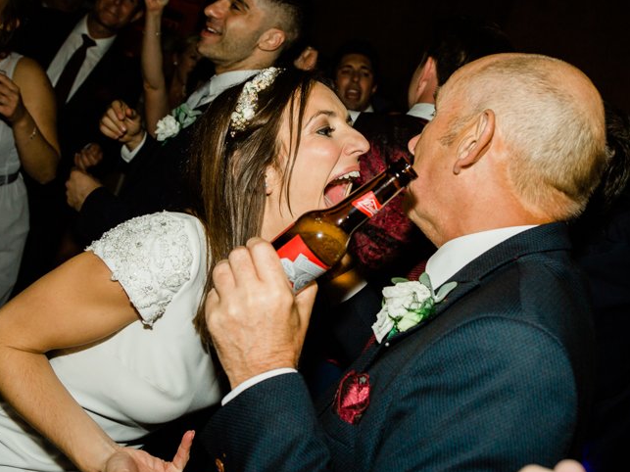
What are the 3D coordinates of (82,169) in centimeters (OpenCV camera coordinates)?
(-132, -37, 306)

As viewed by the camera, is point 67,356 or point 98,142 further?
point 98,142

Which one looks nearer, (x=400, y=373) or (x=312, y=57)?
(x=400, y=373)

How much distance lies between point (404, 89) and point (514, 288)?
4211 mm

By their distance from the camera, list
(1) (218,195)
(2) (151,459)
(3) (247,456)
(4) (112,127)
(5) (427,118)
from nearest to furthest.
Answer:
(3) (247,456)
(2) (151,459)
(1) (218,195)
(5) (427,118)
(4) (112,127)

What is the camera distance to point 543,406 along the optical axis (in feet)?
2.94

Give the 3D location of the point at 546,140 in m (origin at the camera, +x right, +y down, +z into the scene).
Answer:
(0.57, -0.23, 1.30)

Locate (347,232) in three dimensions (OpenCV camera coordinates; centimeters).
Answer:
(9, -1, 152)

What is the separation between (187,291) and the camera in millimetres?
1517

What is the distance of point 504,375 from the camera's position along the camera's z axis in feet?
2.99

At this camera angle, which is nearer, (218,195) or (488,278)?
(488,278)

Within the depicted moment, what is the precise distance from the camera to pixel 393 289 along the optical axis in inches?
51.9

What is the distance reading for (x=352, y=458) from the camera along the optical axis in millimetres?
1156

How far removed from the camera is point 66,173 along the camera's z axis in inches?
147

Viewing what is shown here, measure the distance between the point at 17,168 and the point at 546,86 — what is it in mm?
2689

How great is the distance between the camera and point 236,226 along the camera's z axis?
67.7 inches

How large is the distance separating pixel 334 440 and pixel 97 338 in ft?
2.34

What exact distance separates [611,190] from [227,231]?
5.02 ft

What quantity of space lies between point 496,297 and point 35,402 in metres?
1.14

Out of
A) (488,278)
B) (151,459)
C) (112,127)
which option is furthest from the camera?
(112,127)

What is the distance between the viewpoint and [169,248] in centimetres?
145

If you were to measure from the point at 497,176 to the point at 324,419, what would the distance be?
75cm

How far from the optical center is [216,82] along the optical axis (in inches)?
106
